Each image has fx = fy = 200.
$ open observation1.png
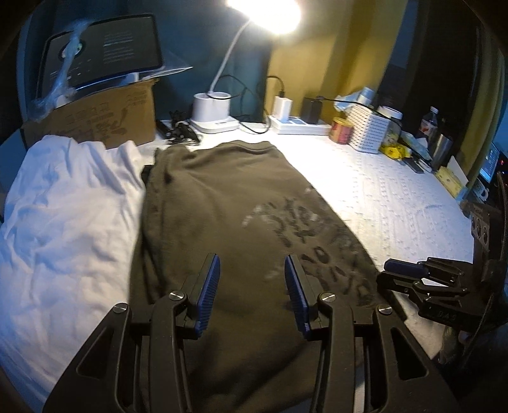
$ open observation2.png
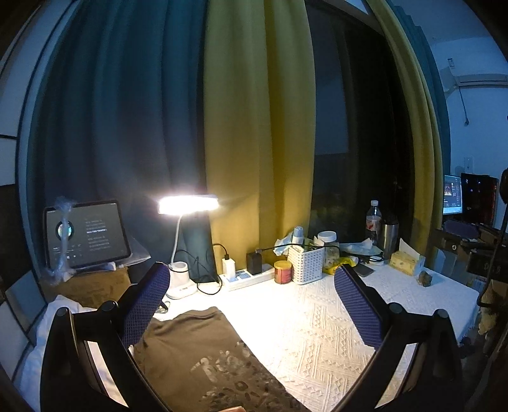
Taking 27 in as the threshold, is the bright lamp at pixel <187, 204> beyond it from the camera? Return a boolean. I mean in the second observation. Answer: False
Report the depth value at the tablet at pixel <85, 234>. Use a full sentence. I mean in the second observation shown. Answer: Along the camera's viewing axis, the tablet at pixel <85, 234> is 13.8 in out.
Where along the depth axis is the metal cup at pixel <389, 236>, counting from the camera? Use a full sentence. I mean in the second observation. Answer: The distance between the lens and the metal cup at pixel <389, 236> is 24.5 in.
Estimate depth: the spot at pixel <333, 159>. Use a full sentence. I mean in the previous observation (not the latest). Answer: Measured from the camera, the spot at pixel <333, 159> is 15.5 in away.
